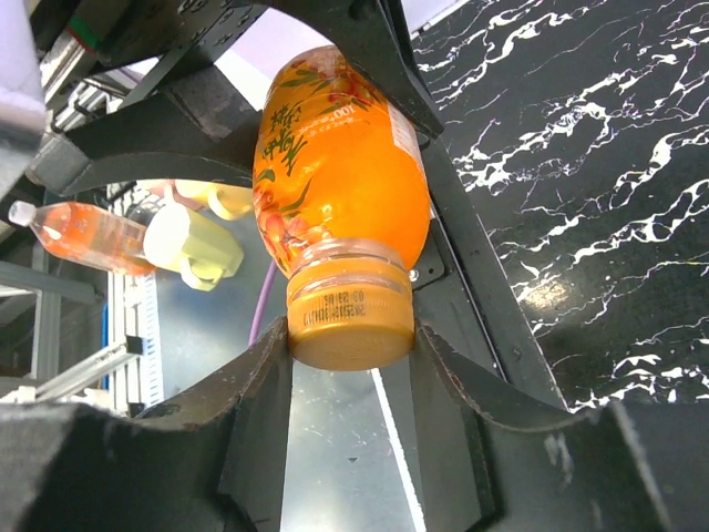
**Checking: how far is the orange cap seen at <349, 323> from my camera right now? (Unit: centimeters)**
About 11.9 centimeters from the camera.

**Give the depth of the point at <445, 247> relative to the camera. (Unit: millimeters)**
The point at <445, 247> sits about 478 millimeters away.

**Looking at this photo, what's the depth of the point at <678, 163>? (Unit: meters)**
Depth: 0.393 meters.

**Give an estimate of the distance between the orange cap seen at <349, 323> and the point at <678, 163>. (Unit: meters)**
Just about 0.419 meters.

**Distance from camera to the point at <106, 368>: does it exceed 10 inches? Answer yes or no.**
yes

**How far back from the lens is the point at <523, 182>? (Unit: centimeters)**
Somewhere near 46.1 centimeters.

